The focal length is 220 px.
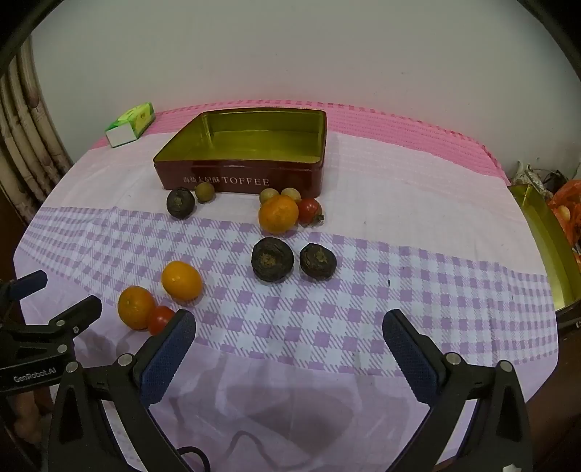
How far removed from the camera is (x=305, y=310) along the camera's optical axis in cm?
19.2

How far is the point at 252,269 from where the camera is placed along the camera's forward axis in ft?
0.710

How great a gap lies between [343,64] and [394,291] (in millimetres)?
488

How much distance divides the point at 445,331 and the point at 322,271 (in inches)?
5.57

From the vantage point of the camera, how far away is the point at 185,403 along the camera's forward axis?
142 millimetres

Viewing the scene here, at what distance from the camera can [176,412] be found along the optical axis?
0.448ft

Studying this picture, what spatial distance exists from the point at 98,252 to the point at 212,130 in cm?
29.9

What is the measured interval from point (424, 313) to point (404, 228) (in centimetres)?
10.6

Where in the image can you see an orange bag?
(570, 211)

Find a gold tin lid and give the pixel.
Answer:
[548, 247]

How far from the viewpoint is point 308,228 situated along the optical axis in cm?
24.3

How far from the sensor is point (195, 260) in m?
0.223

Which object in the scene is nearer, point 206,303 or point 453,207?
point 206,303

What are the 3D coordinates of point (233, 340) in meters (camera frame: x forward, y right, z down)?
(0.178, -0.047, 0.081)

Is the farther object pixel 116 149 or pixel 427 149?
pixel 116 149

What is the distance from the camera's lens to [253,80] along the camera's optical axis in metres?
0.436

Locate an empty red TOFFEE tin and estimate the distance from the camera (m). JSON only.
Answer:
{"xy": [240, 180], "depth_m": 0.259}

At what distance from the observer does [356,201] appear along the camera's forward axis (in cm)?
26.7

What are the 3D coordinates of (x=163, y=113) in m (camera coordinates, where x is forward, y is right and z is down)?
(0.508, -0.376, -0.403)

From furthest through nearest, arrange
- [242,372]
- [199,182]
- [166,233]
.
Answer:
1. [199,182]
2. [166,233]
3. [242,372]
